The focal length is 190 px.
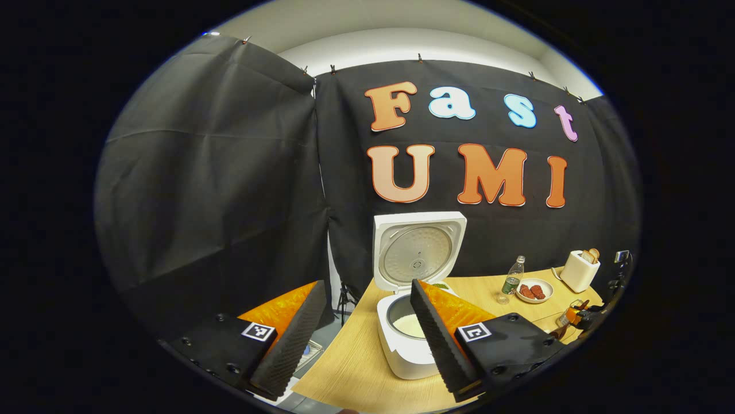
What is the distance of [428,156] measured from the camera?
2.613ft

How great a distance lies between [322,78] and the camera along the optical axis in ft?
2.927

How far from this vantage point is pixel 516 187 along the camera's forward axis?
0.658 meters

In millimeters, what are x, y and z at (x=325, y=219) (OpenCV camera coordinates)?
(-241, 76, 1050)

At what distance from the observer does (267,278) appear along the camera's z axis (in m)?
0.603

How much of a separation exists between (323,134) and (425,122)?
0.570 m

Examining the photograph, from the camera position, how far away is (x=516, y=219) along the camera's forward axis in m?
0.683

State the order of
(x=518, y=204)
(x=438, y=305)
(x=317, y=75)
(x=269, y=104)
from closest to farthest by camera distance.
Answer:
(x=438, y=305) < (x=269, y=104) < (x=518, y=204) < (x=317, y=75)

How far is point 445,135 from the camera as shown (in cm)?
75.0

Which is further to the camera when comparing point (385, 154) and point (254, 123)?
point (385, 154)

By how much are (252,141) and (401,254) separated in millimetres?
678

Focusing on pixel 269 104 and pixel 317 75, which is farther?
pixel 317 75

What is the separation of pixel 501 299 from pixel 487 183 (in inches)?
22.90

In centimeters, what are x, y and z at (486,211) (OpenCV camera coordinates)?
(57.0, 1.8, 74.1)

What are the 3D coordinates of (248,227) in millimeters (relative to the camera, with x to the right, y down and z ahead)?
(-419, 78, 551)

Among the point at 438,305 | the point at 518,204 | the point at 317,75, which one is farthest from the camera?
the point at 317,75

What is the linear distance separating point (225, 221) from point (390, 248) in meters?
0.510

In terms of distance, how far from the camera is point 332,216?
1.051 metres

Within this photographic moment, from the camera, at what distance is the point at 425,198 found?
33.33 inches

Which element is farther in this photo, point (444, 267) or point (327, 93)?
point (327, 93)

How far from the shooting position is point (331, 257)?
3.637ft

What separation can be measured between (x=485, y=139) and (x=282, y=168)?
94.9 centimetres

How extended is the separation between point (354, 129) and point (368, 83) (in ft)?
1.127
